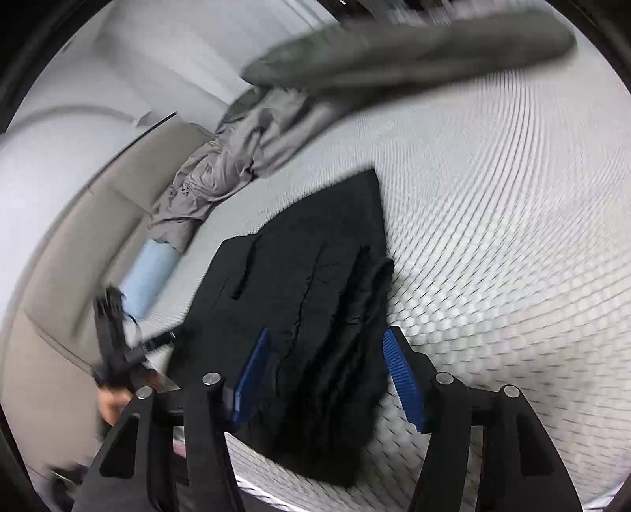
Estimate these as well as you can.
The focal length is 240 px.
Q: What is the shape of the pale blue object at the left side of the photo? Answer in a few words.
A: Roughly cylindrical
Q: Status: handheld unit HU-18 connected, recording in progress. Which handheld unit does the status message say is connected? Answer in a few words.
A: HU-18
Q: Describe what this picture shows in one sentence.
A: A wide-angle view shows a folded black garment on a light, textured surface between two gripper fingers with blue pads, with rumpled grey fabric behind it and another gripper at the left.
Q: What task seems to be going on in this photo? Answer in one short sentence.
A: A piece of clothing is being folded using grippers.
Q: How far off is the surface at 265,84 from whoever took this picture? In inches, please. Number only.
A: 26.3
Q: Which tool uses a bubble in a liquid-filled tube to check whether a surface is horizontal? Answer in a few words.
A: A spirit level
